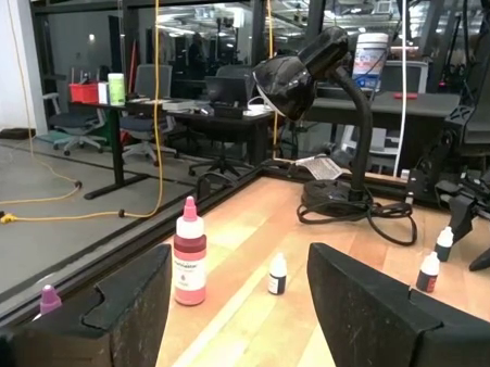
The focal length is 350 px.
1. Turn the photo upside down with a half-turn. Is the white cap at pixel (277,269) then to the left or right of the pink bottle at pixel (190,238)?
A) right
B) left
B)
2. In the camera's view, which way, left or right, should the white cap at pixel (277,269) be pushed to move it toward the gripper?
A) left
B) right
A)
